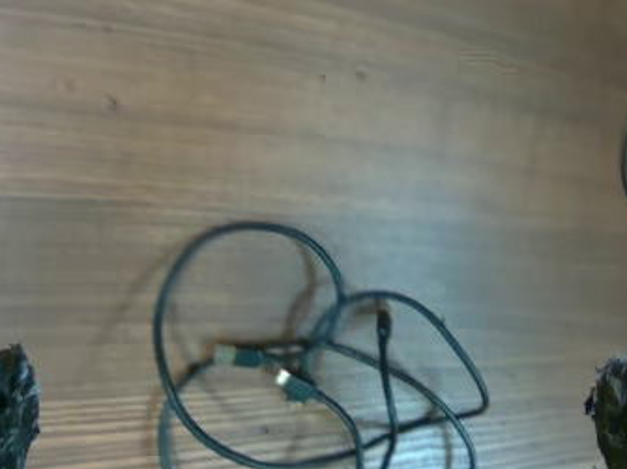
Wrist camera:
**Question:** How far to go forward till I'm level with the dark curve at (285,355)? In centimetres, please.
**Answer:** 25.5

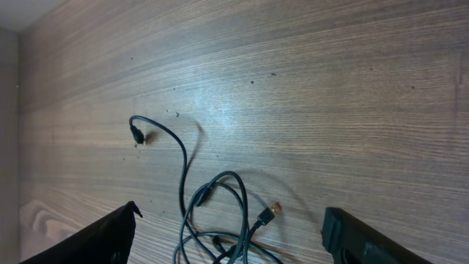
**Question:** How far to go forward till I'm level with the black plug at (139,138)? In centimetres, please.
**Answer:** 33.6

